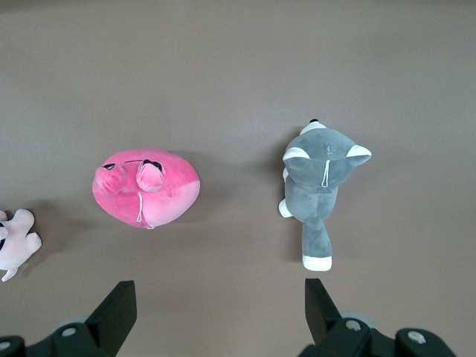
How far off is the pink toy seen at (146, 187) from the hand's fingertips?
11.7 inches
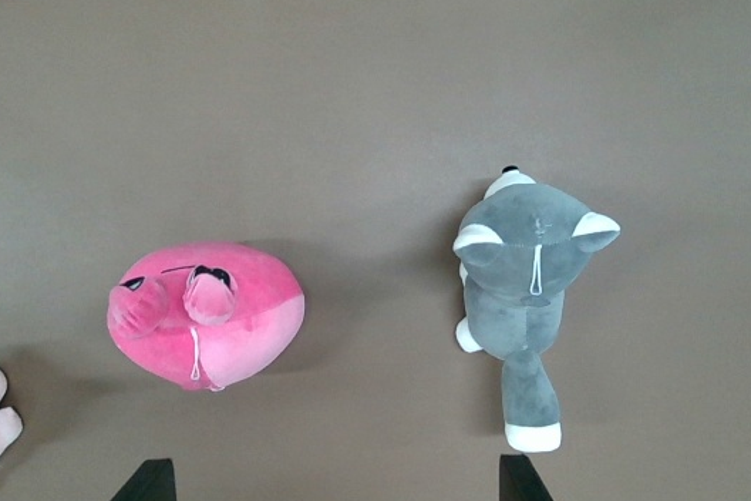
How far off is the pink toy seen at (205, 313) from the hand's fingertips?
11.9 inches
